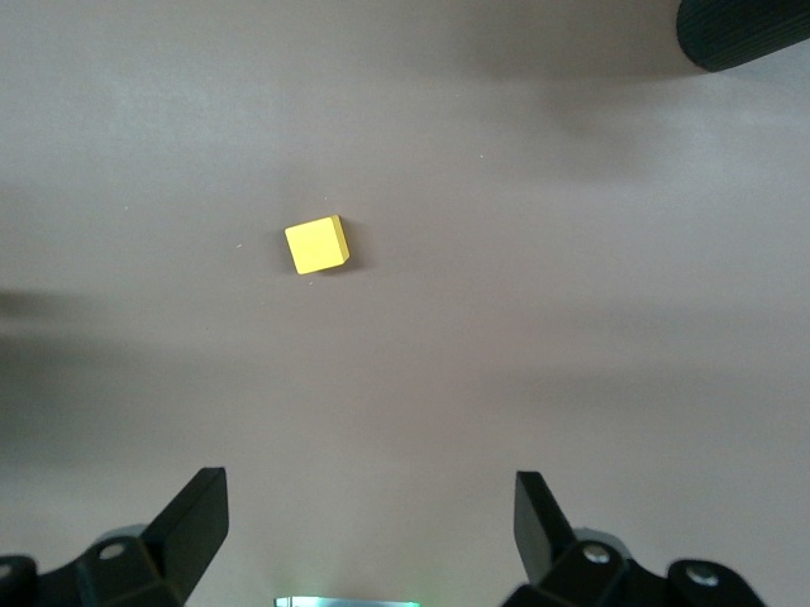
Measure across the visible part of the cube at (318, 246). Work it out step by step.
Physical span ~ 4.9 cm
Endpoints: (311, 222), (325, 269)
Span in the image = sqrt((325 - 311)**2 + (269 - 222)**2) = 49 px
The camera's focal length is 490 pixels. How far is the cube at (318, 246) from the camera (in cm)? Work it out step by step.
Distance from the camera = focal length * physical span / span in the image = 490 * 4.9 / 49 = 49.0 cm
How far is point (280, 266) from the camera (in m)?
0.550
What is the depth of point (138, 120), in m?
0.518
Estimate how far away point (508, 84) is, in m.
0.502
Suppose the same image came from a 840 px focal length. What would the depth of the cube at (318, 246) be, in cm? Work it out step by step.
Distance from the camera = focal length * physical span / span in the image = 840 * 4.9 / 49 = 84.0 cm
